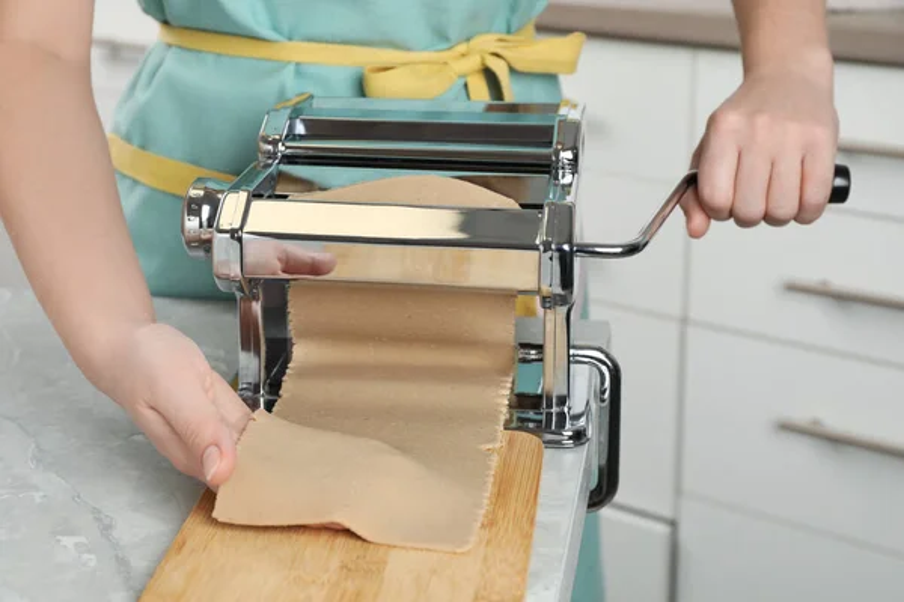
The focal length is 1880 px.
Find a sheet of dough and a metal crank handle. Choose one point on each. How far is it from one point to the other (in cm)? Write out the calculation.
Sheet of dough: at (383, 402), depth ≈ 102.0 cm
Metal crank handle: at (674, 200), depth ≈ 101.3 cm
Difference in the image plane ≈ 19.1 cm
Depth difference = 102.0 - 101.3 = 0.7 cm
Straight-line distance = sqrt(difference in the image plane^2 + depth difference^2) = sqrt(19.1^2 + 0.7^2) = 19.1 cm
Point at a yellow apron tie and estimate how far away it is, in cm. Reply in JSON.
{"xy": [374, 83], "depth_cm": 121.3}
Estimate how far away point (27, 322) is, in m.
1.221
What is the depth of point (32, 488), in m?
1.019
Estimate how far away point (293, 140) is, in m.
1.099
